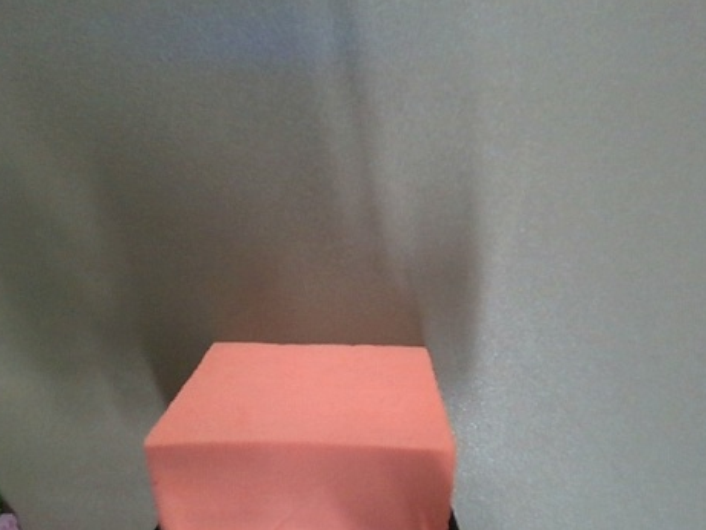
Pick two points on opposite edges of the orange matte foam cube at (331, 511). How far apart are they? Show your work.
True span ≈ 5.8 cm
Endpoints: (158, 508), (448, 514)
Span in the image = √((448 - 158)² + (514 - 508)²) = 290 px
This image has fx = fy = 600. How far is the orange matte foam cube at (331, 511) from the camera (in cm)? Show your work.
Distance from the camera = focal length × true span / span in the image = 600 × 5.8 / 290 = 12.0 cm
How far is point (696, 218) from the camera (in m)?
0.159
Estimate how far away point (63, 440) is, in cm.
18.0
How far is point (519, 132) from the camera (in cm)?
15.2
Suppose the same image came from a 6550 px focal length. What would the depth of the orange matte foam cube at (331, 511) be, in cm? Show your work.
Distance from the camera = focal length × true span / span in the image = 6550 × 5.8 / 290 = 131.0 cm
